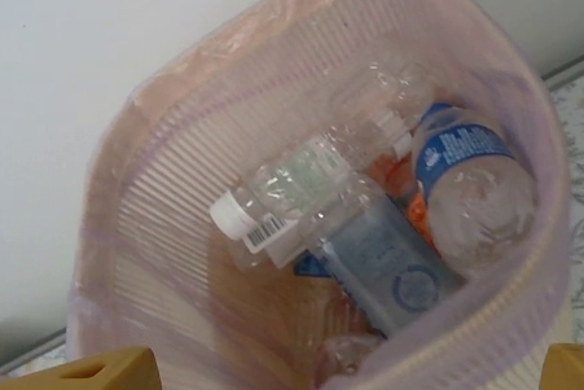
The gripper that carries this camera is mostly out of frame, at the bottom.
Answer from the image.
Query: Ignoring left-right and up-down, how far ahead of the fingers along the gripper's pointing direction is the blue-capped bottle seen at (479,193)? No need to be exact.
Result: 6 inches
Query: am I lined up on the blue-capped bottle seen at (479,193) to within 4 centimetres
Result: No
